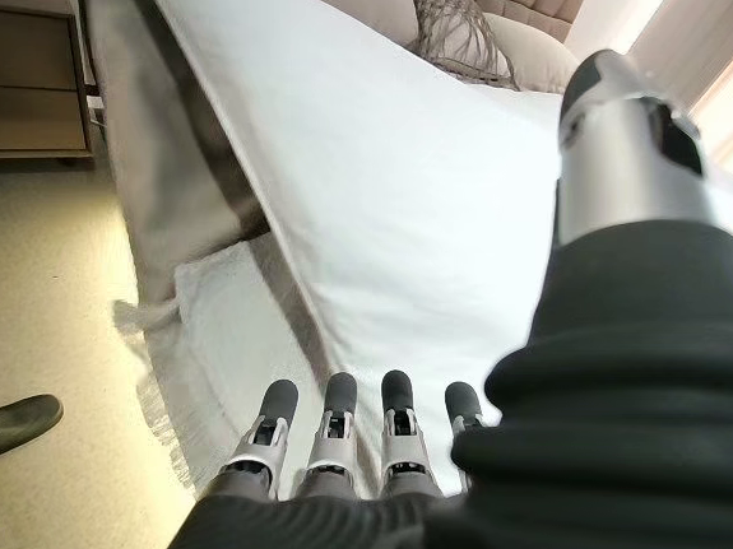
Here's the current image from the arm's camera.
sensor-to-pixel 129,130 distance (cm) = 43
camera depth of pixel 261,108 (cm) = 38
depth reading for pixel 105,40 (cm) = 42
